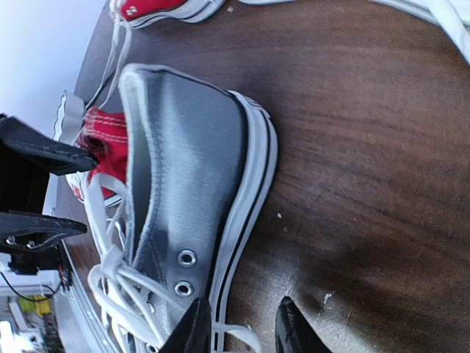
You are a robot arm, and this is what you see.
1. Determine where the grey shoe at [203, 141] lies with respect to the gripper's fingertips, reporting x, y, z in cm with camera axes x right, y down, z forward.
(-1.7, -6.9, 1.3)
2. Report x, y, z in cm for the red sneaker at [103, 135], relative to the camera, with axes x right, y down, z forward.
(-8.3, -2.4, 13.7)
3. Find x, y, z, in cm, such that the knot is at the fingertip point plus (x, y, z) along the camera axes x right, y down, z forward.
(-5.6, -1.8, 0.4)
